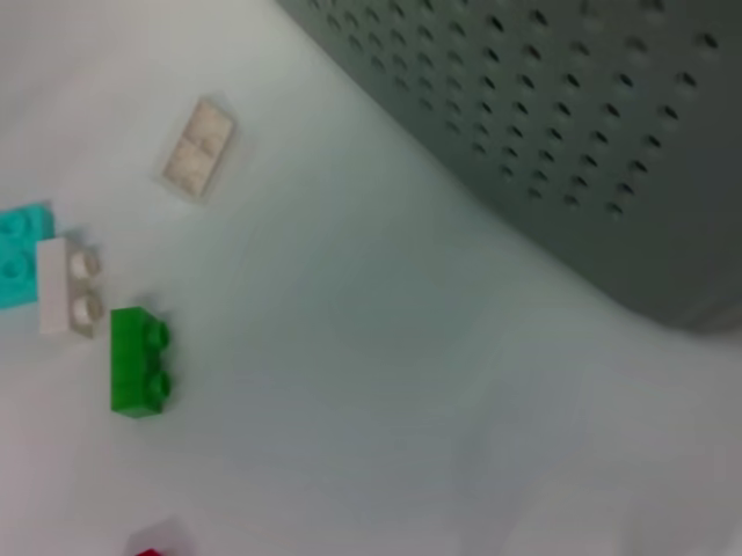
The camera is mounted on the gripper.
Could you tell me the width of the green block at (140, 336) in cm?
Answer:
Something like 1.4 centimetres.
Give me a length estimate for the green block at (140, 336). [cm]
Answer:
Roughly 3.3 centimetres at its longest.
The white block at (71, 307) length in cm?
Answer:
Roughly 3.1 centimetres.
If I'm looking through this camera, how far away is the white block at (71, 307) in cm?
Answer:
That's 22.4 centimetres.
Depth reading at the green block at (140, 336) in cm?
Answer:
Estimated at 21.4 centimetres.
